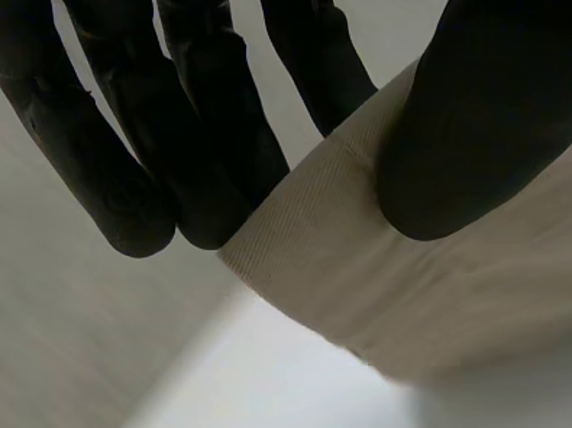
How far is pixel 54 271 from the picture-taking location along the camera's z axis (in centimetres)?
56.5

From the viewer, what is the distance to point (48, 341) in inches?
22.14

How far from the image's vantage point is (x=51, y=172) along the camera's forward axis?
1.854ft

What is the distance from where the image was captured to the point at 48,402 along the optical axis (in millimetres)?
562

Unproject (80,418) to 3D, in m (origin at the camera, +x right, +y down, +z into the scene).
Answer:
(-0.215, 0.214, 0.575)

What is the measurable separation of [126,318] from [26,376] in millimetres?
113

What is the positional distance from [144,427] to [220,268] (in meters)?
0.190

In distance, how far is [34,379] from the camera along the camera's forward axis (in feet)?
1.823

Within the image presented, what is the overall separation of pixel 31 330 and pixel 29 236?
0.094 meters

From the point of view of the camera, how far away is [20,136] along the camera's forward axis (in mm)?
552

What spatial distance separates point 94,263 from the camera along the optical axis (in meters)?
0.583

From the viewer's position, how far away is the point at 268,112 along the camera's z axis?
678 millimetres

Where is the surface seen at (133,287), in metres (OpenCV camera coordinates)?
(-0.163, 0.078, 0.601)

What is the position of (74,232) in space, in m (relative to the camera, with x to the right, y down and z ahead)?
(-0.215, 0.019, 0.574)

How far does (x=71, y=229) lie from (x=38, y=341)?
0.119 m

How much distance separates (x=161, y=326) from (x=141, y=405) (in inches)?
3.47

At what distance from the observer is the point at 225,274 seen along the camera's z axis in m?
0.649
